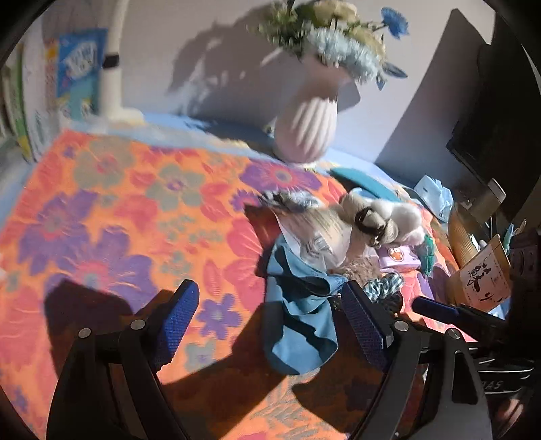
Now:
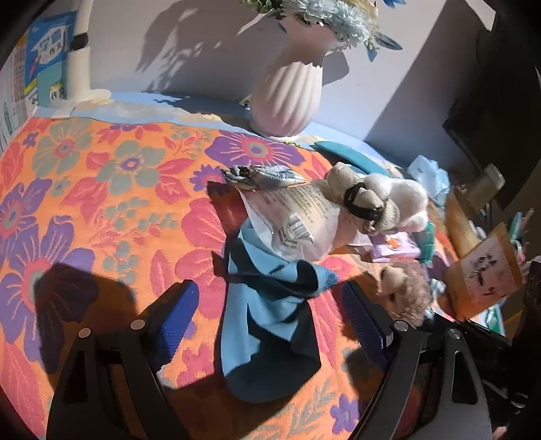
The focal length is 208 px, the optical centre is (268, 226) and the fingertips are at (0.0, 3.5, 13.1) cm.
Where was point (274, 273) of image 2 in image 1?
[303, 278]
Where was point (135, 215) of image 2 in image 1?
[185, 229]
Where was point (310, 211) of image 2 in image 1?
[329, 229]
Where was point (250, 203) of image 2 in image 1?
[283, 224]
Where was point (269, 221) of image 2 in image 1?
[298, 238]
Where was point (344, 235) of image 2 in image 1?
[356, 248]
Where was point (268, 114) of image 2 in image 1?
[292, 144]
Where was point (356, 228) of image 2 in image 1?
[364, 243]
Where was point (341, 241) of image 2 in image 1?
[353, 253]
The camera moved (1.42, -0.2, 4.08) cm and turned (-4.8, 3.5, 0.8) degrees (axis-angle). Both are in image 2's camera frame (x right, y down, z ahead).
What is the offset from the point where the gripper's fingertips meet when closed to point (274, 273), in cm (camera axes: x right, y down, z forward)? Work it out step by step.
Same point in image 1: (303, 278)
Lens distortion: too large to triangulate
Estimated depth ≈ 11.8 cm
Right of the camera = (x − centre x) × depth / focal length = (274 − 268) × 11.8 / 208 = 0.3 cm
Down from the camera = (y − centre y) × depth / focal length = (273 − 226) × 11.8 / 208 = 2.7 cm
Offset = (right, down, depth) − fingertips = (0.3, 2.7, 11.8) − (0.0, 3.5, 13.1) = (0.3, -0.8, -1.3) cm
Between the fingers? maybe
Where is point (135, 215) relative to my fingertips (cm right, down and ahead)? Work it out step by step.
Same point in image 1: (185, 229)
Lens distortion: too large to triangulate
Estimated depth ≈ 13.3 cm
Right of the camera ≈ -10.0 cm
Down from the camera ≈ -0.8 cm
Offset = (right, down, depth) − fingertips = (-10.0, -0.8, 13.3) − (0.0, 3.5, 13.1) = (-10.0, -4.3, 0.2) cm
Between the fingers? no
